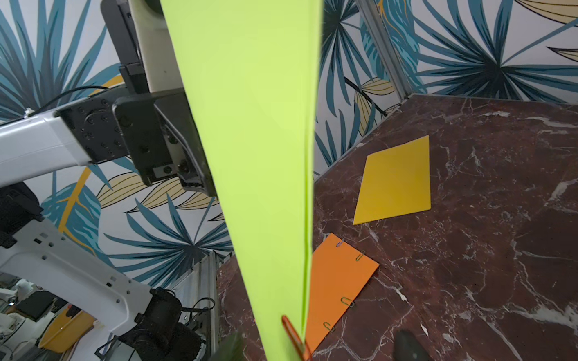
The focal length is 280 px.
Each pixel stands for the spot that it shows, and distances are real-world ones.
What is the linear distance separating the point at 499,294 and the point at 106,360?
34.48 inches

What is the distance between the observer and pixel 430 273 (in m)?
0.361

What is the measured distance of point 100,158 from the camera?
0.309 meters

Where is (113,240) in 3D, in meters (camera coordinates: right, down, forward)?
(-0.445, 0.145, 0.757)

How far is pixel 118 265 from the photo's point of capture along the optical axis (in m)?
0.781

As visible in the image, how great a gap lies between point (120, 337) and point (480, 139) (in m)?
0.685

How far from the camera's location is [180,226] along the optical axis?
78.8 cm

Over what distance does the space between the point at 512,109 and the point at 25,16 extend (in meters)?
0.937

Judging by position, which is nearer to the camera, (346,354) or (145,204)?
(346,354)

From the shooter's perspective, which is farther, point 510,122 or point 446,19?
point 446,19

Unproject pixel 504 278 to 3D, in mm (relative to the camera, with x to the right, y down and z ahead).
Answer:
(256, 108, 299)

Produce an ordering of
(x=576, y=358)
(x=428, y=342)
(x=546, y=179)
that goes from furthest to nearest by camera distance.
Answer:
(x=546, y=179), (x=428, y=342), (x=576, y=358)

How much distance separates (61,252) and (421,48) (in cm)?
79.9

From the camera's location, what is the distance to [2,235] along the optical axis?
37.2 cm

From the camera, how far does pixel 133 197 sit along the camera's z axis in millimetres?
734

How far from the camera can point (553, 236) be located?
295 mm

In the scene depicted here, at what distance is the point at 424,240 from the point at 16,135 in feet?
1.669

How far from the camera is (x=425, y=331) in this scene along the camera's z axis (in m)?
0.316

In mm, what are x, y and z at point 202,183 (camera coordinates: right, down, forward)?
(-51, 2, 173)

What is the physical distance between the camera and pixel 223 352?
8.2 cm

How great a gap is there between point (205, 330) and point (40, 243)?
0.311 metres

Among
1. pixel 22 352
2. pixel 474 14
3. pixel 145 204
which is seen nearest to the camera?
pixel 474 14
